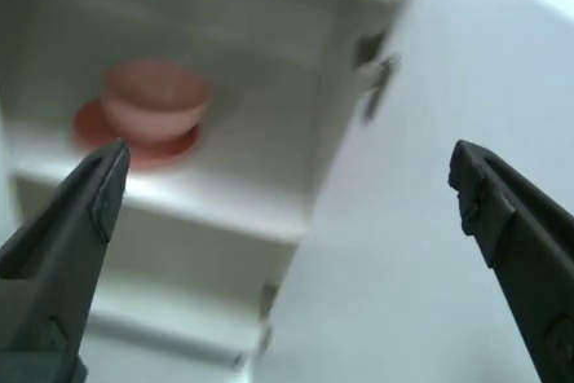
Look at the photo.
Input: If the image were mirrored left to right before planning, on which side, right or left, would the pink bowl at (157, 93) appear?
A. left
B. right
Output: B
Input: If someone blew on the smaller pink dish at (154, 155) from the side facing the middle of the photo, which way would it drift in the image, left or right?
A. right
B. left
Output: B
